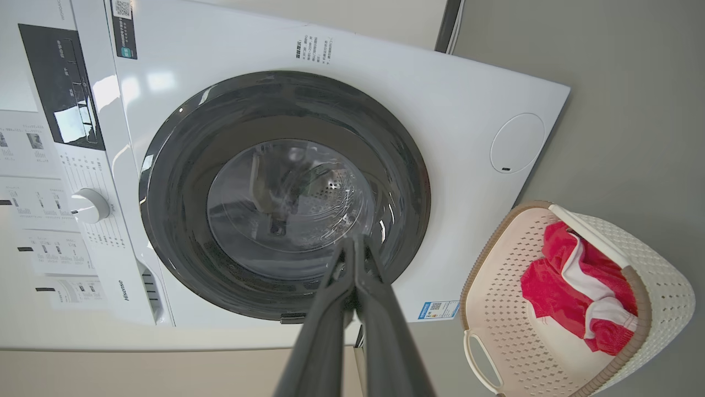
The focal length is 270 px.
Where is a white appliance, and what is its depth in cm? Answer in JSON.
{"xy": [216, 91], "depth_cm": 37.3}
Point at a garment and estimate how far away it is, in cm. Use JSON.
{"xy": [574, 280], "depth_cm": 35.0}
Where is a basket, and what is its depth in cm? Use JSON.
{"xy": [544, 361], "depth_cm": 46.8}
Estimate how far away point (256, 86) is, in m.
0.379
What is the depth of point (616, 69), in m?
0.419
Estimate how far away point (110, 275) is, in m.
0.544
